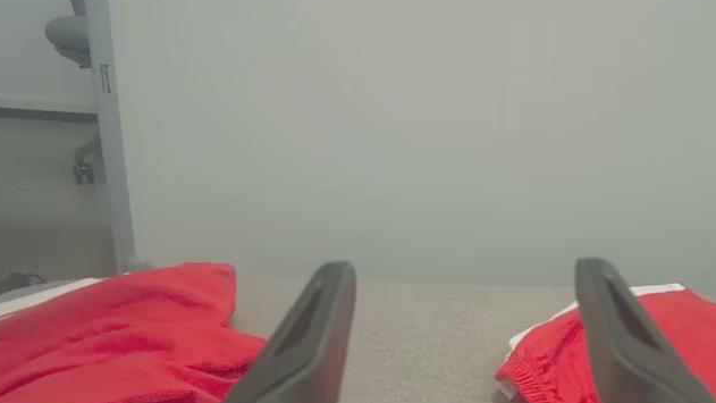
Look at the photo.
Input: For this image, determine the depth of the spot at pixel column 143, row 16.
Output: ~73.9 centimetres
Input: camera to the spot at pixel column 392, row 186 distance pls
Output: ~77.7 centimetres
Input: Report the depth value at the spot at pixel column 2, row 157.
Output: ~228.2 centimetres
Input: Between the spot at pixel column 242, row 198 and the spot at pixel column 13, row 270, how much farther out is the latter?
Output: ~63.2 centimetres
